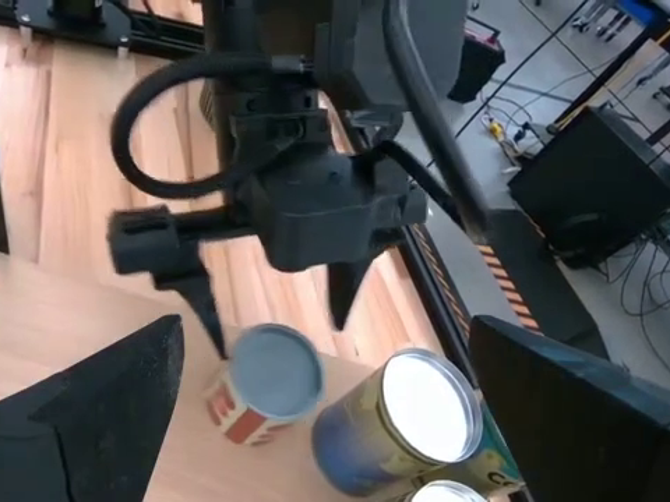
### Depth comparison between pixel (518, 29) and pixel (370, 379): which is farther?
pixel (518, 29)

### Is pixel (577, 470) more than 0.13 m from where the picture was taken? (yes/no)
no

### Depth to pixel (383, 74), please.
around 0.162 m

### the depth at pixel (355, 410)?
around 0.276 m

### Find the distance between pixel (390, 109) and the camera.
around 0.169 m

### Estimate the camera's range to pixel (45, 183).
around 0.398 m

### what is distance between pixel (383, 74) and pixel (45, 183)
around 0.372 m

